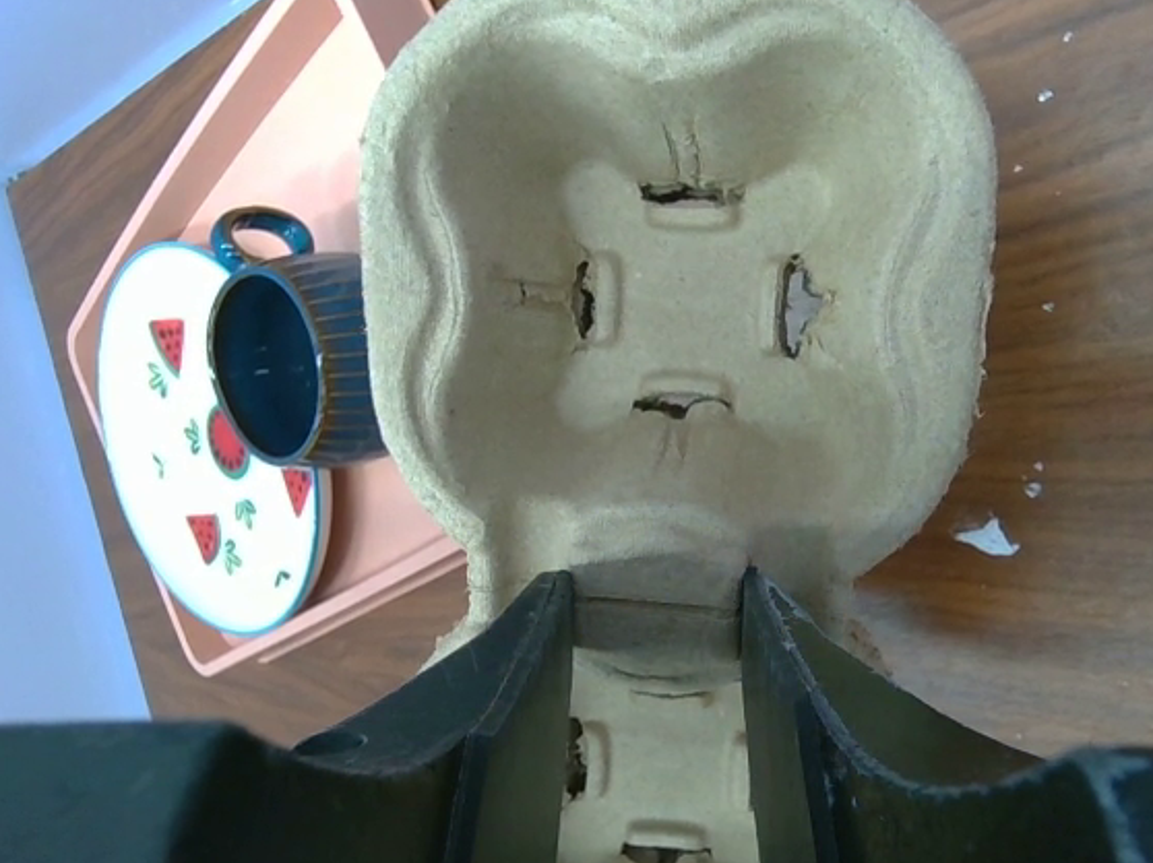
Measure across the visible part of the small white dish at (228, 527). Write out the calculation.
Physical span: about 20.6 cm
Opposite edges: (118, 276), (287, 618)
Apparent span = sqrt((287 - 118)^2 + (618 - 276)^2) = 381 px
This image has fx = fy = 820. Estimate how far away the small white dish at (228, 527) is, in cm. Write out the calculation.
Distance from the camera = focal length * physical span / apparent span = 820 * 20.6 / 381 = 44.3 cm
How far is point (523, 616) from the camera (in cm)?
11.7
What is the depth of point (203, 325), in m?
0.42
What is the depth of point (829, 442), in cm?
14.7
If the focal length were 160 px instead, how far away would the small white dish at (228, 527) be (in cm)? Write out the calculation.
Distance from the camera = focal length * physical span / apparent span = 160 * 20.6 / 381 = 8.7 cm
